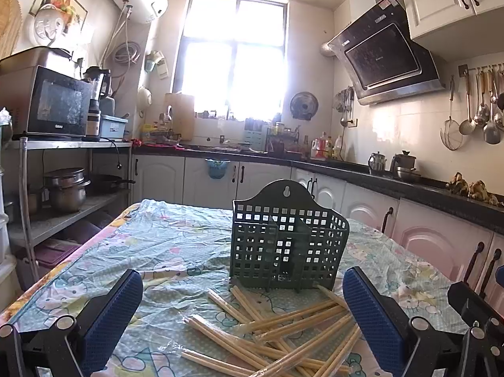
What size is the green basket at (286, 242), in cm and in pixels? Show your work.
Physical size ~ 17.5 cm
Opposite edges: (287, 288), (293, 180)
Apparent size = sqrt((293 - 287)**2 + (288 - 180)**2) = 108 px
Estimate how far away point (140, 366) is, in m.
0.19
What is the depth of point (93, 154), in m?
1.68
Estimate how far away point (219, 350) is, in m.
0.23
